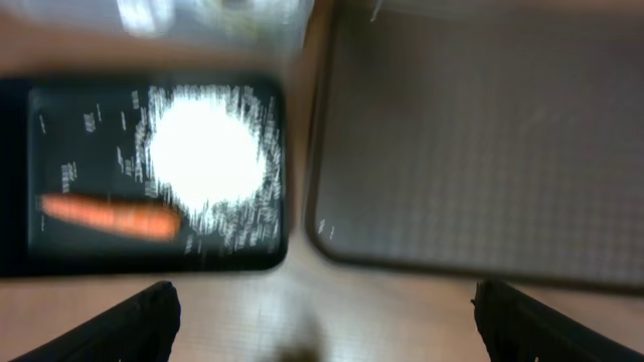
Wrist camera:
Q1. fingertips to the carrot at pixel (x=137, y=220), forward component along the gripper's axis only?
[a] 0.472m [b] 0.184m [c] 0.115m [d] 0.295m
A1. [b] 0.184m

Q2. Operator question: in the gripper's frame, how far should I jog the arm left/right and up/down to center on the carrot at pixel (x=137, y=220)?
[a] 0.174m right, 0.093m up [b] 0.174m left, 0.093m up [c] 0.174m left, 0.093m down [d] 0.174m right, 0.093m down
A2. [c] 0.174m left, 0.093m down

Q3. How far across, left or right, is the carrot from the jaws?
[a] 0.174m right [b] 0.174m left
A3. [b] 0.174m left

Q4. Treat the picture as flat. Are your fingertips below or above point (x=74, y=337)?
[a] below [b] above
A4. [b] above

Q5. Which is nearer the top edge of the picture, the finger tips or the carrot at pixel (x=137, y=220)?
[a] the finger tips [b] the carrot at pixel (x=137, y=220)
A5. [b] the carrot at pixel (x=137, y=220)

